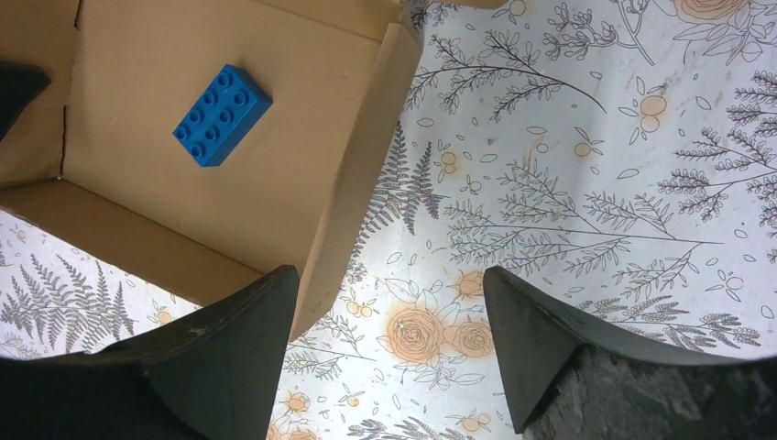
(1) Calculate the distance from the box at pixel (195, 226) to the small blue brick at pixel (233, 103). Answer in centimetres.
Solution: Around 10.5 cm.
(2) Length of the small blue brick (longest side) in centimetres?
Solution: Somewhere around 6.6 cm.
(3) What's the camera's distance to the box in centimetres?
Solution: The box sits about 30.5 cm away.
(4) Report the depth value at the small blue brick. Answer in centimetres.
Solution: 25.9 cm or so.
